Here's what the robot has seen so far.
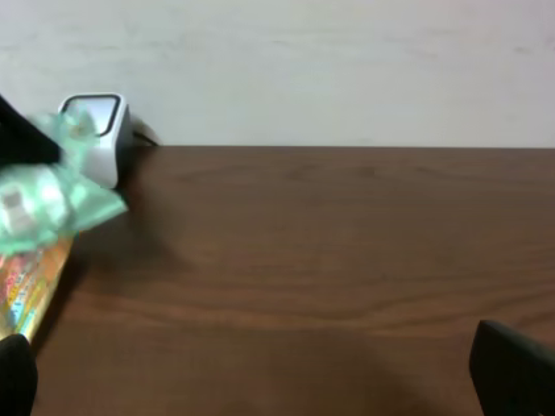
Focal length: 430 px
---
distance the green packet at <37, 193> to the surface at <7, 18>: 0.403 meters
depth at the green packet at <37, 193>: 0.267 meters
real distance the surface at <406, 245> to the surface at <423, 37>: 0.280 meters
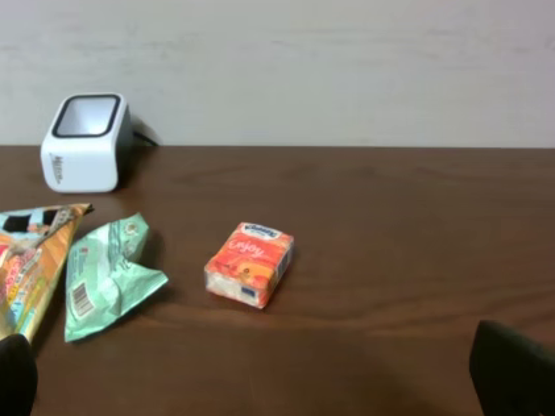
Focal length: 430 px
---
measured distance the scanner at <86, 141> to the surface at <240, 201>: 0.186 meters
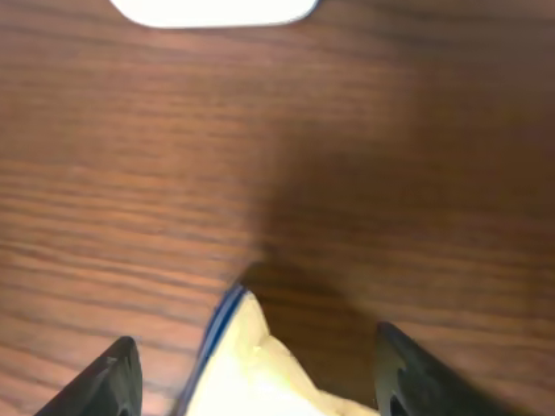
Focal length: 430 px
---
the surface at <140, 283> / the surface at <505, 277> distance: 0.143 meters
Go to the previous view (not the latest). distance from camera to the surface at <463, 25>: 0.529 meters
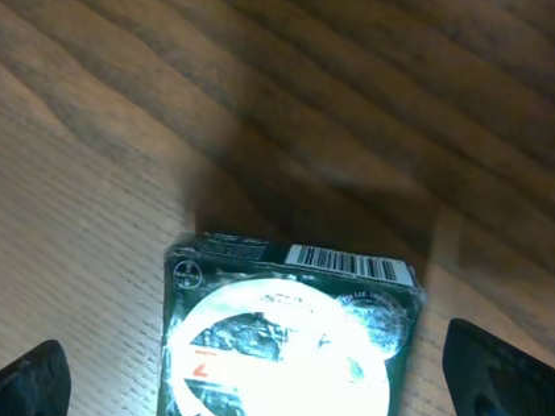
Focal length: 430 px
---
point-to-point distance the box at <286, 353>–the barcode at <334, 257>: 0.027 meters
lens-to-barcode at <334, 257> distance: 0.113 meters
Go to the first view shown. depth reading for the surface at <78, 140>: 0.317 meters
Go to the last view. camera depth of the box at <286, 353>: 0.105 meters
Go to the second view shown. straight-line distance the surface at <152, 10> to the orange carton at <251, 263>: 0.372 meters
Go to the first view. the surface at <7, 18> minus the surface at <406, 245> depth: 0.119 meters
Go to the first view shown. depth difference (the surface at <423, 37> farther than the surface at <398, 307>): 0.198 meters
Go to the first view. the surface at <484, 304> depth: 0.343 meters
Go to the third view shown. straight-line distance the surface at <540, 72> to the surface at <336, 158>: 0.089 meters
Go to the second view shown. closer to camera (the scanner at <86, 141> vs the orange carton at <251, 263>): The orange carton
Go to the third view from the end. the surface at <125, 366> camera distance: 0.284 meters
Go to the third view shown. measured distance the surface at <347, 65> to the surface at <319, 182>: 0.053 meters
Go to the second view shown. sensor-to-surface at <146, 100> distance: 0.582 meters
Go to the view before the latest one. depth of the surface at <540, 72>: 0.182 meters
